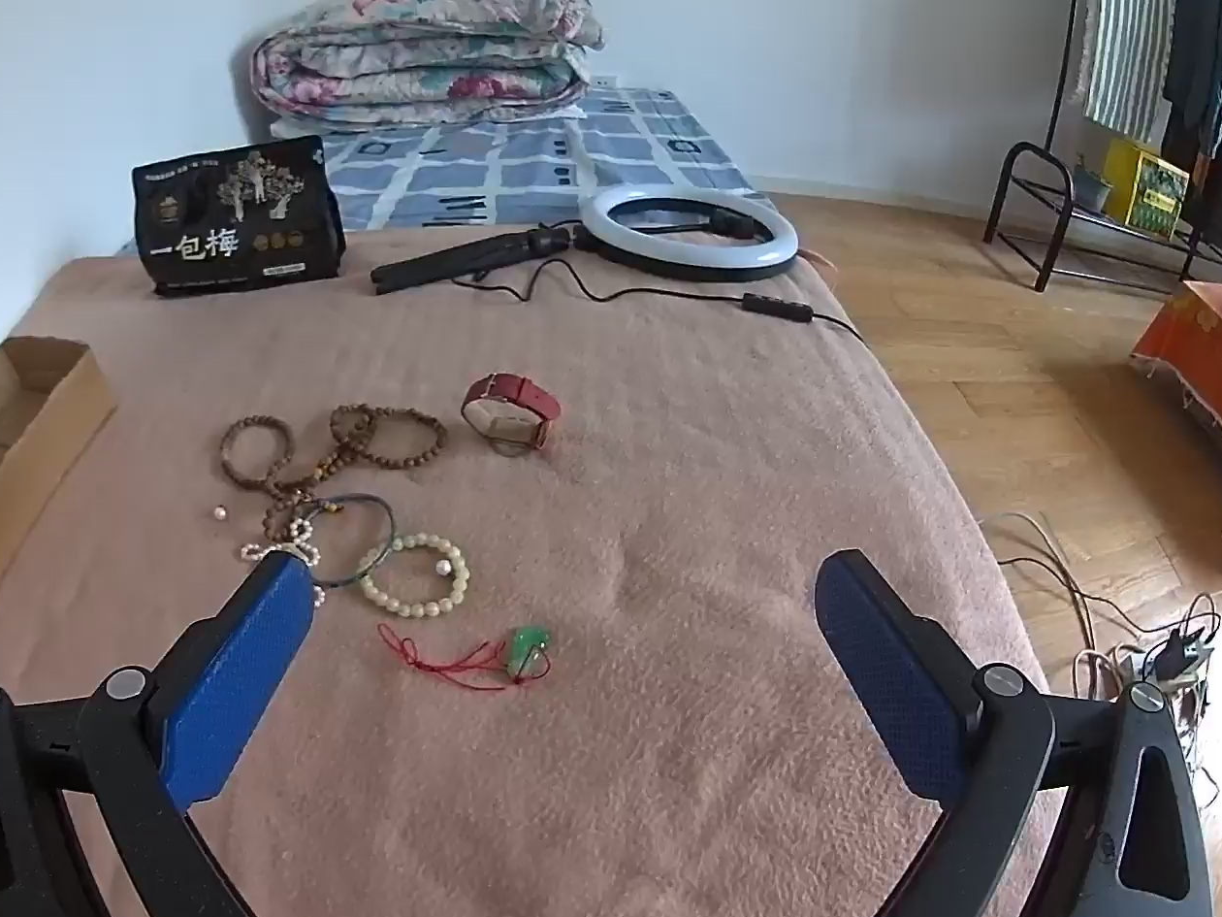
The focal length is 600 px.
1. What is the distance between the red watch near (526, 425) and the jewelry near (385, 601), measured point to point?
15.6 centimetres
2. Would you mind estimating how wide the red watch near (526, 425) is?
6.1 centimetres
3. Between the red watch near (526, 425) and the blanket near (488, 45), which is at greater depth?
The blanket
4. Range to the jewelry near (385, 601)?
29.6 centimetres
